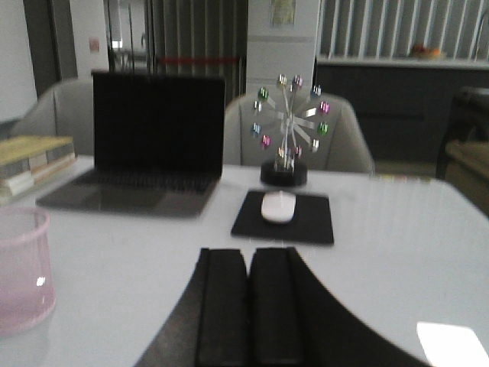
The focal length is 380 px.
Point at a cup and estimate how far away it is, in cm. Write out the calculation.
Position in the image: (27, 300)
Endpoints: (27, 208), (27, 328)
Apparent size = 328 - 208 = 120 px
Actual size ~ 12.9 cm
Distance from the camera = focal length * actual size / apparent size = 380 * 12.9 / 120 = 40.9 cm
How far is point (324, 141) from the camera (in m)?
1.03
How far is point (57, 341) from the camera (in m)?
0.38
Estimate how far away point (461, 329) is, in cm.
40.4
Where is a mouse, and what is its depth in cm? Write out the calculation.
Position in the image: (279, 202)
Endpoints: (261, 204), (294, 209)
Apparent size = sqrt((294 - 261)**2 + (209 - 204)**2) = 33 px
Actual size ~ 5.7 cm
Distance from the camera = focal length * actual size / apparent size = 380 * 5.7 / 33 = 65.6 cm
